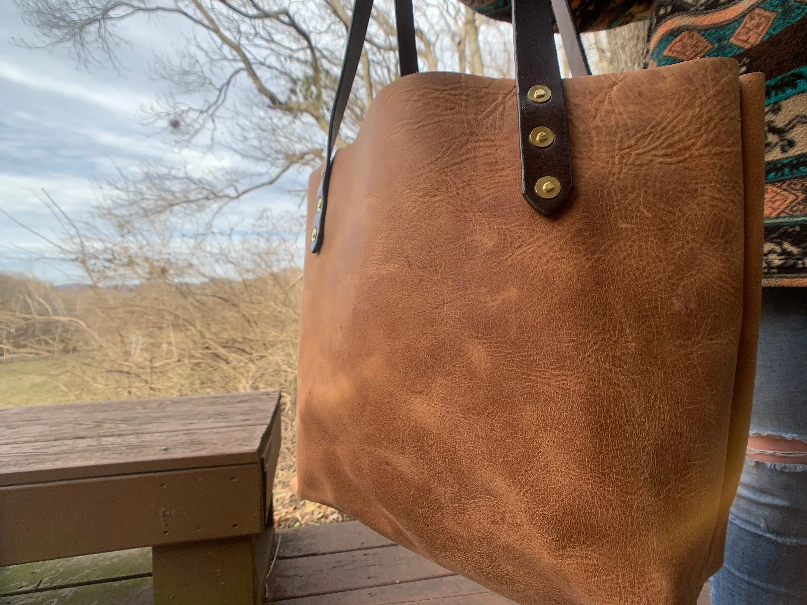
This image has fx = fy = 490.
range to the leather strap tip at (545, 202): 28.3 cm
